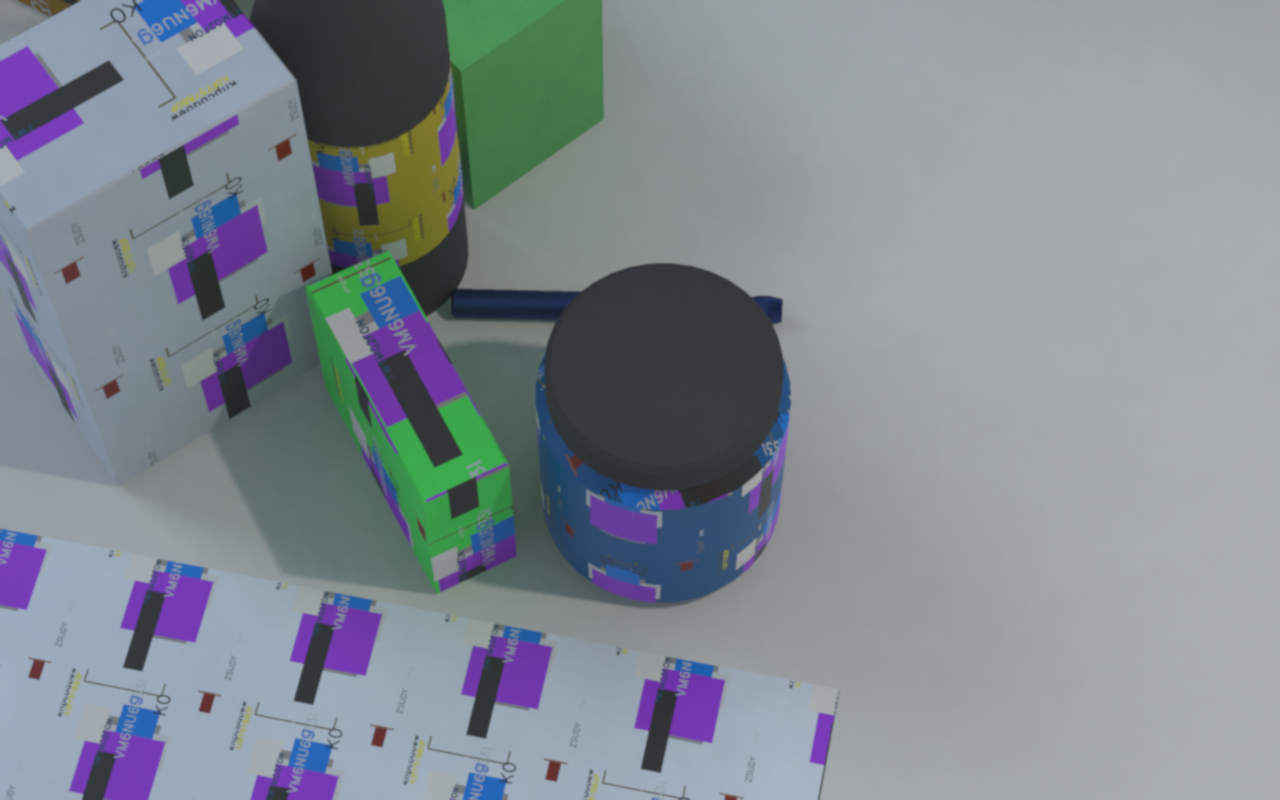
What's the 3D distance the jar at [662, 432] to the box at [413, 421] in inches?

3.3 inches

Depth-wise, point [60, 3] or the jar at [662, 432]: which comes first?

the jar at [662, 432]

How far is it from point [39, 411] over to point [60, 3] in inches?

6.2 inches

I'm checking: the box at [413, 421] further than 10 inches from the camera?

yes

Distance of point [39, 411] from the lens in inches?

37.9 inches

